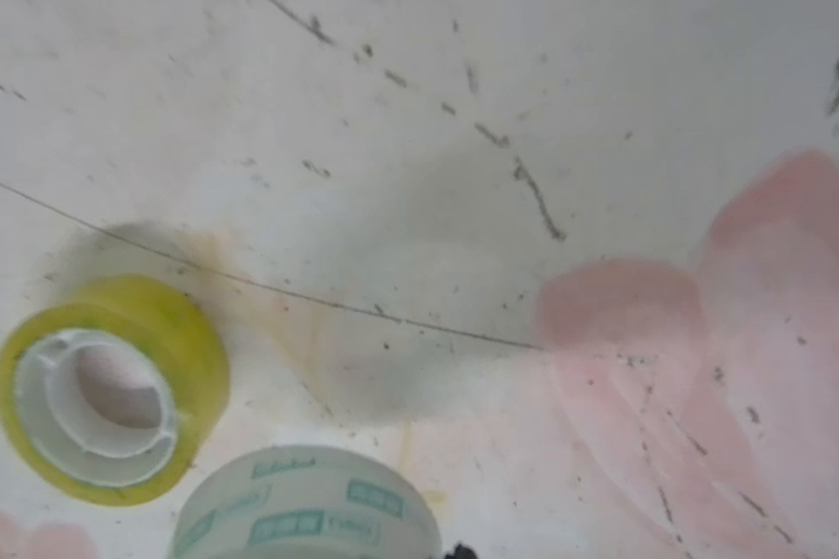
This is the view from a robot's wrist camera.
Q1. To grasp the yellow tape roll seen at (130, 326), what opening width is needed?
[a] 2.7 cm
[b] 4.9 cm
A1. b

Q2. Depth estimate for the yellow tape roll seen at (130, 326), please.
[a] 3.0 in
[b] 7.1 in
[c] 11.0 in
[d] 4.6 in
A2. d

